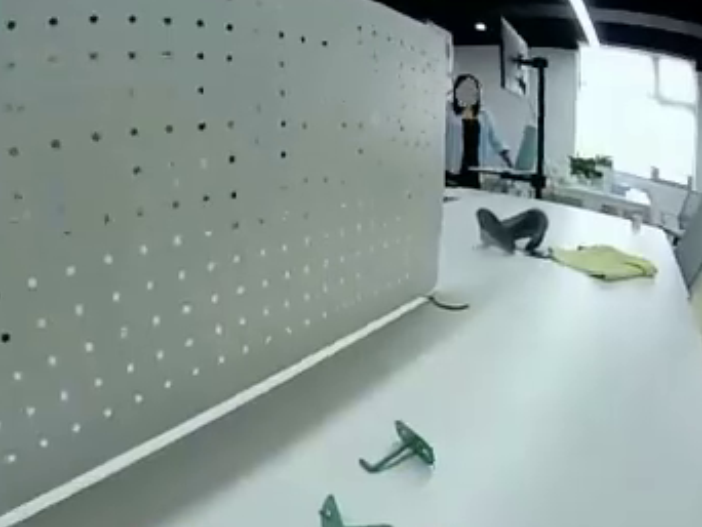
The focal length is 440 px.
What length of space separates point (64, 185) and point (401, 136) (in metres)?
0.36

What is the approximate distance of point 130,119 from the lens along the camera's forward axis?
9.25 inches

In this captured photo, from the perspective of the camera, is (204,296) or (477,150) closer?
(204,296)

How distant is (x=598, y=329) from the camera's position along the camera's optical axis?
1.723 feet

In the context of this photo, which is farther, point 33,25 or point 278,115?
point 278,115

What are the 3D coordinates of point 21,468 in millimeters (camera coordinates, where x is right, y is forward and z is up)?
(-212, 196, -123)

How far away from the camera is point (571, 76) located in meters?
4.80

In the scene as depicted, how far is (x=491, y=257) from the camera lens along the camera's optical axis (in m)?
0.84

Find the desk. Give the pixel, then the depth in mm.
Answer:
(569, 392), 377 mm

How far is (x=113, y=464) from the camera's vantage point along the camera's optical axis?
0.856 ft

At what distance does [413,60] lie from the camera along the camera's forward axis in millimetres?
474

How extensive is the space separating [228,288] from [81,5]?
0.23 meters

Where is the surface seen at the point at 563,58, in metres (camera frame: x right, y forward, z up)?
(2.803, 4.802, 2.812)

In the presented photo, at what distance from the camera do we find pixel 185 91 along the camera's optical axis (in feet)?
0.86

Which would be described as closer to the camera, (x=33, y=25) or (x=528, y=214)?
(x=33, y=25)

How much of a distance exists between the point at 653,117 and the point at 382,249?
583.0 centimetres

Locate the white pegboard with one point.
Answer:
(76, 228)

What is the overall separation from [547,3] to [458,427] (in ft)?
17.96

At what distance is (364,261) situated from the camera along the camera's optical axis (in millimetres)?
464
